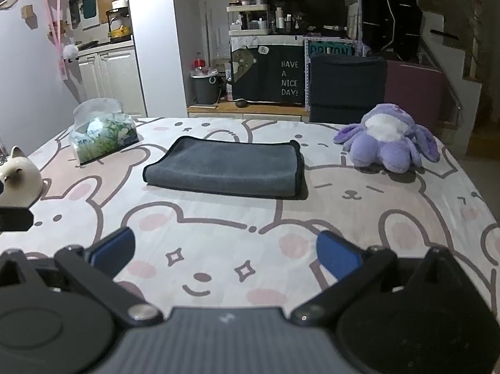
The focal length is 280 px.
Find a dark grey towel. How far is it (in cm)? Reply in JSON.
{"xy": [196, 164], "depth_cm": 57.6}
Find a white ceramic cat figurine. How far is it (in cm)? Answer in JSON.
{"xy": [19, 175], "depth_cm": 48.3}
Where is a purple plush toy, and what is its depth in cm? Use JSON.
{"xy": [385, 136], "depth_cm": 50.7}
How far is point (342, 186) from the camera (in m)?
0.492
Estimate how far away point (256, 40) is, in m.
2.087
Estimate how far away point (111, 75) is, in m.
2.496
